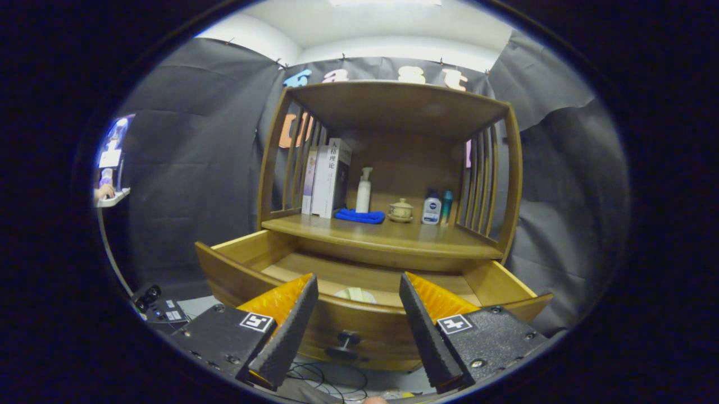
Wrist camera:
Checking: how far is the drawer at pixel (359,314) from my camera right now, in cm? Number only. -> 15.1
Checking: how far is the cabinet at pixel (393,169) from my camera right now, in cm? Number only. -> 65.1
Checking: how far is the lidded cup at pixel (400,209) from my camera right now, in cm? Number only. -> 57.4
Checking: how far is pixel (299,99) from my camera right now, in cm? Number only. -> 40.8
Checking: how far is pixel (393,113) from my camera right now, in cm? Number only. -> 46.7
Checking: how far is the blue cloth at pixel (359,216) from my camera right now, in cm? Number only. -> 52.8
